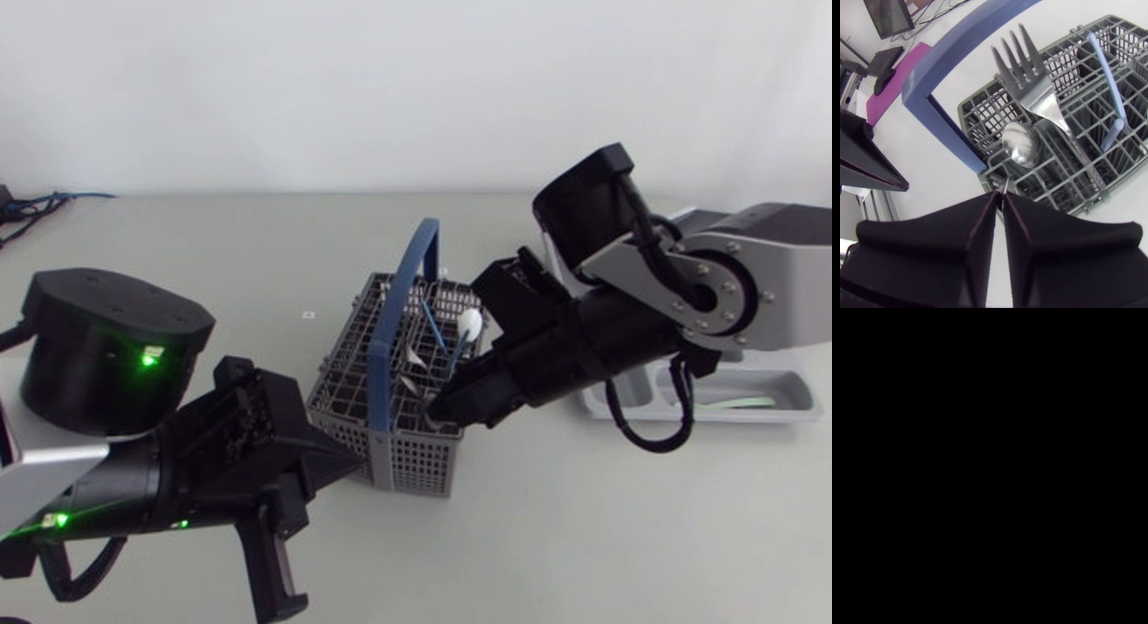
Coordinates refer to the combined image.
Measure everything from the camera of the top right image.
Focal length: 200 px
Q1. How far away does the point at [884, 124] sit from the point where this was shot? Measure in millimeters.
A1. 519

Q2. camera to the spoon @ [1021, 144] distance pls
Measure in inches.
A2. 4.8

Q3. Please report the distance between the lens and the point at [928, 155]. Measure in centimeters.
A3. 36.7

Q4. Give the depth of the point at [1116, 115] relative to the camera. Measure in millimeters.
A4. 119

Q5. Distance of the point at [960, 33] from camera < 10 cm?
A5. Yes.

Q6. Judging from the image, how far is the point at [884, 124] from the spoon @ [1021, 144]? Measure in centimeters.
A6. 53.6

